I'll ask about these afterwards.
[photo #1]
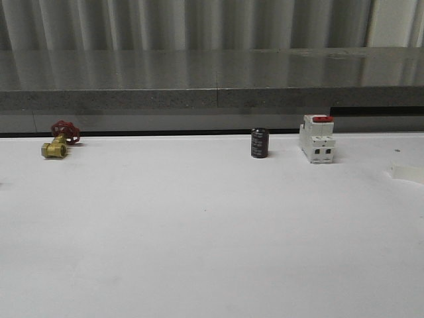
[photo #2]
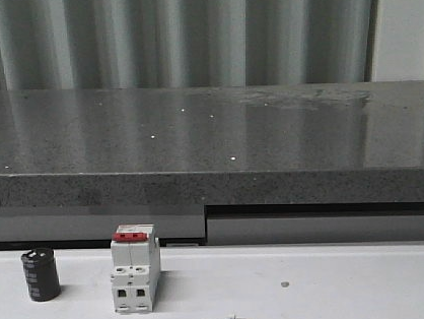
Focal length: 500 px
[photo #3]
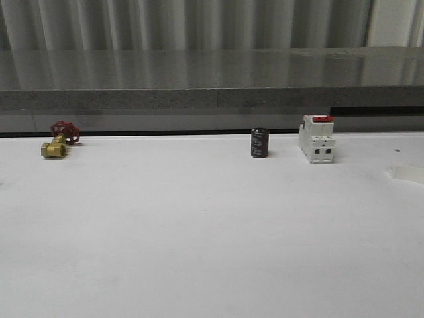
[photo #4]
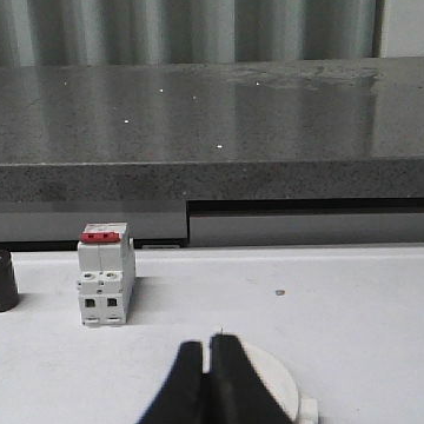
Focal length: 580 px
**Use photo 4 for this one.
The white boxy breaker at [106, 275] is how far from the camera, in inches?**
~18.2 inches

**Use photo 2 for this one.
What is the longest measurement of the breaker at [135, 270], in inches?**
~3.3 inches

